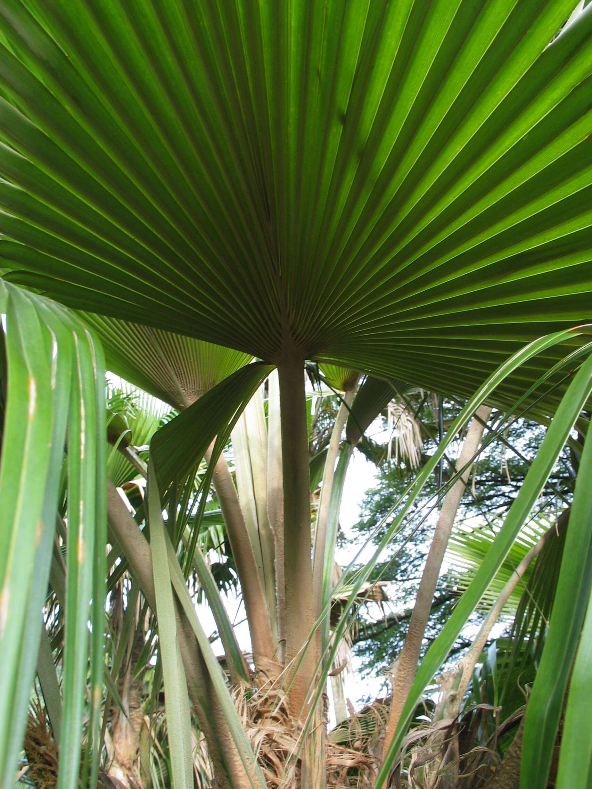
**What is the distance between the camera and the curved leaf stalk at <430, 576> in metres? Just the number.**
2.18

